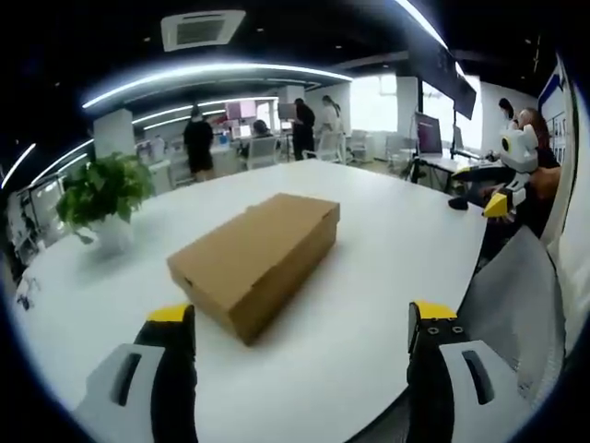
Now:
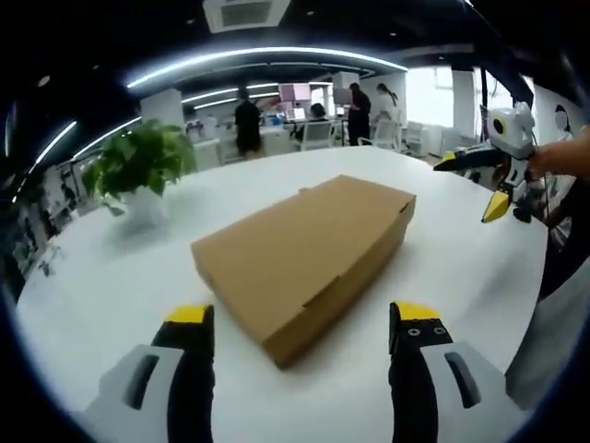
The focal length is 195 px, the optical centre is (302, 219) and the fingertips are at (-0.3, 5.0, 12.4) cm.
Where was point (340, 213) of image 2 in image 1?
[276, 224]
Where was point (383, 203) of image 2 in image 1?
[310, 212]
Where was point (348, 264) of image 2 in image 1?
[282, 257]
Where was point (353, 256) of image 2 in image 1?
[285, 251]
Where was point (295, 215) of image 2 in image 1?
[243, 229]
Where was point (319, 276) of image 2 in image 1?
[261, 266]
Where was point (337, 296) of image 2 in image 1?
[278, 281]
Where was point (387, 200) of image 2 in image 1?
[314, 210]
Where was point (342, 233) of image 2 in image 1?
[277, 238]
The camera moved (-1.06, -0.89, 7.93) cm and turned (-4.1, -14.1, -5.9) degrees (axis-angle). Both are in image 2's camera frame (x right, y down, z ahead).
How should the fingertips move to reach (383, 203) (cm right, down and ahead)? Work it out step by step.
Match in image 1: (310, 212)
Lens distortion: too large to triangulate
Depth: about 25.9 cm
Right of the camera: about 11.4 cm
Down from the camera: about -2.3 cm
Offset = (right, down, depth) - fingertips = (11.4, -2.3, 25.9) - (-0.3, 5.0, 12.4) = (11.7, -7.3, 13.5) cm
Between the fingers? no
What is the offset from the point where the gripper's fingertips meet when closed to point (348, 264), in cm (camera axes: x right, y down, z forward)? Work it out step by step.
Match in image 1: (282, 257)
Lens distortion: too large to triangulate
Depth: about 16.6 cm
Right of the camera: about 4.1 cm
Down from the camera: about 3.9 cm
Offset = (right, down, depth) - fingertips = (4.1, 3.9, 16.6) - (-0.3, 5.0, 12.4) = (4.4, -1.1, 4.2) cm
Between the fingers? no
